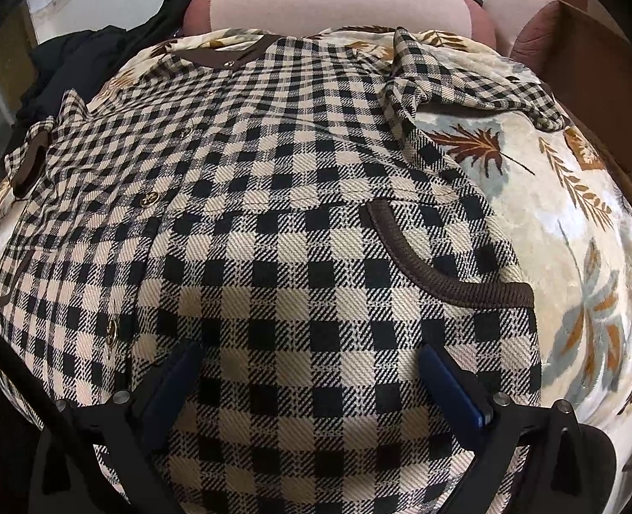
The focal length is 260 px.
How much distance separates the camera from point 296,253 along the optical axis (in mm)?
121

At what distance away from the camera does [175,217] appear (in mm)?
134

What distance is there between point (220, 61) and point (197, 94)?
114 millimetres

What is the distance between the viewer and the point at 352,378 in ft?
0.32

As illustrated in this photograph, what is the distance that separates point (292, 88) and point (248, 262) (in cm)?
21.9

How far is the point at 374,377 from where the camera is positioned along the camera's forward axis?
0.10 meters

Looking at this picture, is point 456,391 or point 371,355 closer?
point 456,391

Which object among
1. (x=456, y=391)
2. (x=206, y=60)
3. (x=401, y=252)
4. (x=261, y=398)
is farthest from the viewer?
(x=206, y=60)

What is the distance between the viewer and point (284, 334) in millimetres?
105

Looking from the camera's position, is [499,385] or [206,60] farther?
[206,60]

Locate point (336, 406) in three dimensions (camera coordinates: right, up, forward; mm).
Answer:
(8, -59, 92)

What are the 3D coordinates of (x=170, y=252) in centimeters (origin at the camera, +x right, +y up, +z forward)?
(-7.5, 0.3, 12.1)

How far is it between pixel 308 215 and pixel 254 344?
0.219 feet

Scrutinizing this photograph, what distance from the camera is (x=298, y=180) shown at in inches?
5.65

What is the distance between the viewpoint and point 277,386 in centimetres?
9.6

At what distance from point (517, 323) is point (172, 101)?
35.5cm

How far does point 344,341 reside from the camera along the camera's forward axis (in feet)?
0.34

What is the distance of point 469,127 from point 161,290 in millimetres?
304

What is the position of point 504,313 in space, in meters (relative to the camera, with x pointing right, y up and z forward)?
(0.086, -0.025, 0.095)

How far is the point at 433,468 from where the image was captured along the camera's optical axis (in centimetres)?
7.7

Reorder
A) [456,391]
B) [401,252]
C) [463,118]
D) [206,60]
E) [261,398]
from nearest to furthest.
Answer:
[456,391] → [261,398] → [401,252] → [463,118] → [206,60]

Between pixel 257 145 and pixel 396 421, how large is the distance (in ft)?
0.60

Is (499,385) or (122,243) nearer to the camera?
(499,385)
